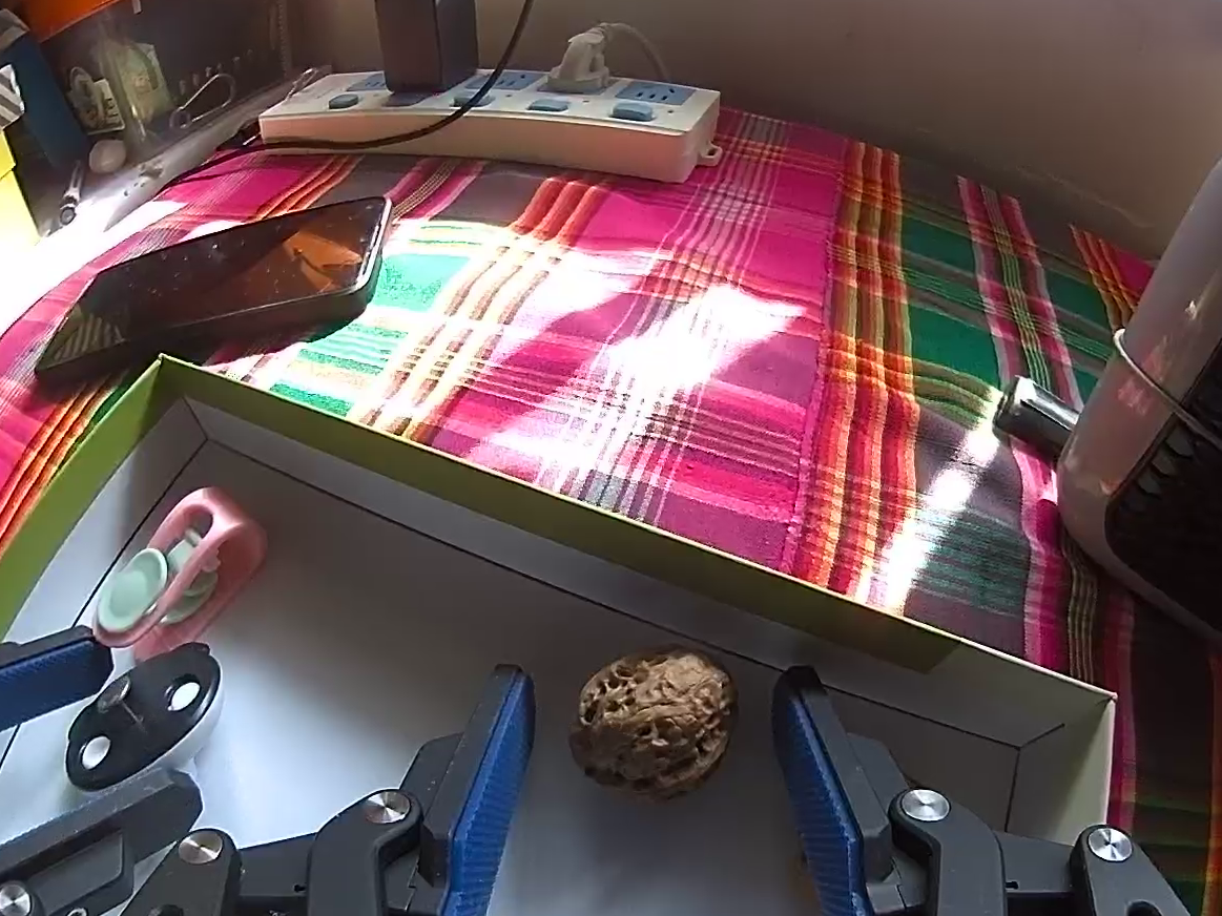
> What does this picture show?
It shows gripper fingers with blue pads on either side of a walnut in a shallow box, with a phone and a power strip on the plaid cloth behind it.
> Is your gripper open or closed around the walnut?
Open
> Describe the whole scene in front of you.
A shallow box with a white inside and a green rim sits on a colourful plaid cloth, holding a walnut, a pink and pale green plastic item, and a black and white object. Behind the box are a phone and a white power strip with things plugged into it, and a pale cylindrical object stands at the right. Dark gripper fingers with blue pads reach in from the bottom, and bright sunlight falls across the cloth.
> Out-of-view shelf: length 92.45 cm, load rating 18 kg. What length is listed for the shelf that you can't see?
92.45 cm
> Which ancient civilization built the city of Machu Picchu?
The Inca civilization built Machu Picchu.
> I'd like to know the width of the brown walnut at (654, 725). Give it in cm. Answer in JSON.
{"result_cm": 2.7}
